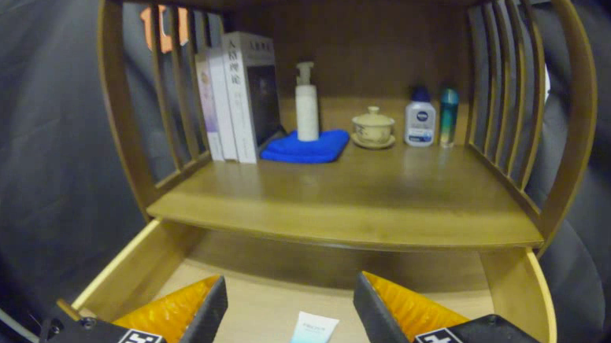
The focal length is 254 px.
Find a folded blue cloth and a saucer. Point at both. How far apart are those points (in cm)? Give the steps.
Folded blue cloth: at (305, 146), depth: about 45.8 cm
Saucer: at (374, 146), depth: about 47.3 cm
Difference across the image: about 13.5 cm
Depth difference = 47.3 - 45.8 = 1.5 cm
Total distance = sqrt(difference across the image^2 + depth difference^2) = sqrt(13.5^2 + 1.5^2) = 13.6 cm
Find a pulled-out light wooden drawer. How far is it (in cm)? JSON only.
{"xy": [141, 261], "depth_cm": 28.9}
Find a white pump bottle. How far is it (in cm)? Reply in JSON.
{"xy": [306, 102], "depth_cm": 48.0}
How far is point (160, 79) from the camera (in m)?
0.345
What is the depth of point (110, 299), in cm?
21.8
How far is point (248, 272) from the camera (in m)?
0.358
